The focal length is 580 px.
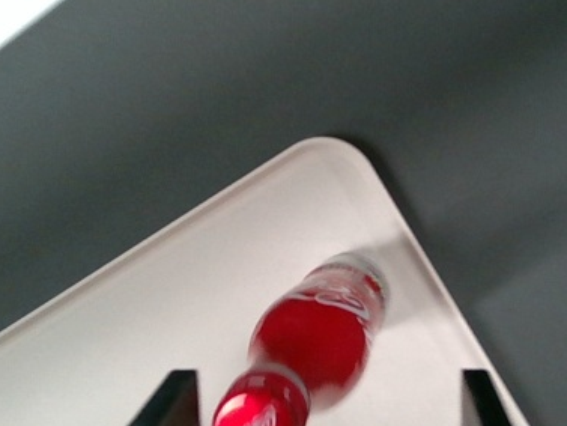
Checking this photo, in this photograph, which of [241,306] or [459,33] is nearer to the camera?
[459,33]

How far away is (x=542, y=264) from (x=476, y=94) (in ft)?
0.358

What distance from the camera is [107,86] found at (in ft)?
1.265

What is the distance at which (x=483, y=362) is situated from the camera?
1.116ft

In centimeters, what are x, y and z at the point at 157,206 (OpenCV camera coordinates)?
(-8.0, -0.4, 38.3)

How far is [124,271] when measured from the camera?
391mm

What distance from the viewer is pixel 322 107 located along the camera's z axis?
35.5 cm

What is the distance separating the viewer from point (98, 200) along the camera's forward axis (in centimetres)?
39.2

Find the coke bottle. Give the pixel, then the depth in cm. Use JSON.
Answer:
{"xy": [309, 348], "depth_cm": 22.2}

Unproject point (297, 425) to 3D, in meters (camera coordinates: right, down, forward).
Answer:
(0.005, 0.067, 0.186)

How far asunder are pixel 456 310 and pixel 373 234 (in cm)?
6.8

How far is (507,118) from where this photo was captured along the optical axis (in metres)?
0.329

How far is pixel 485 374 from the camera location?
0.438 ft

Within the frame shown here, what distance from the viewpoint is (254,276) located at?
37.1 cm

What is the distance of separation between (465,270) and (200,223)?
0.167 metres

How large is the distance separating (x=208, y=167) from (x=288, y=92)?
0.069 meters

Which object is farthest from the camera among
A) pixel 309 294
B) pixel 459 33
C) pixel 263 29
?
pixel 263 29

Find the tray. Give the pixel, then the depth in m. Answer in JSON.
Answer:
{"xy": [97, 327], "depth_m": 0.398}

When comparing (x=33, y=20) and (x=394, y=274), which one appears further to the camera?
(x=33, y=20)
